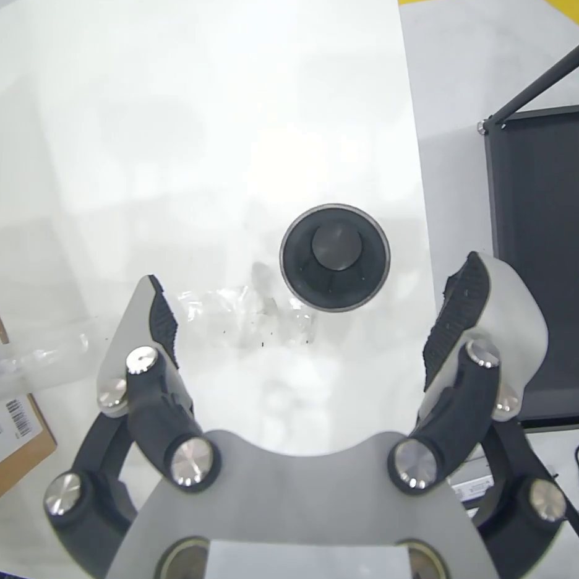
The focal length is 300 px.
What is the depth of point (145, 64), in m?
0.203
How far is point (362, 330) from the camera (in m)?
0.213
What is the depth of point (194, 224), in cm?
21.7
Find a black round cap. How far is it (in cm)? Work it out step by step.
Position in the image: (335, 266)
Endpoints: (281, 261), (389, 254)
Size in the image = √((389 - 281)² + (261 - 254)²) = 108 px
Actual size ≈ 4.9 cm
Distance = focal length × actual size / size in the image = 300 × 4.9 / 108 = 13.6 cm
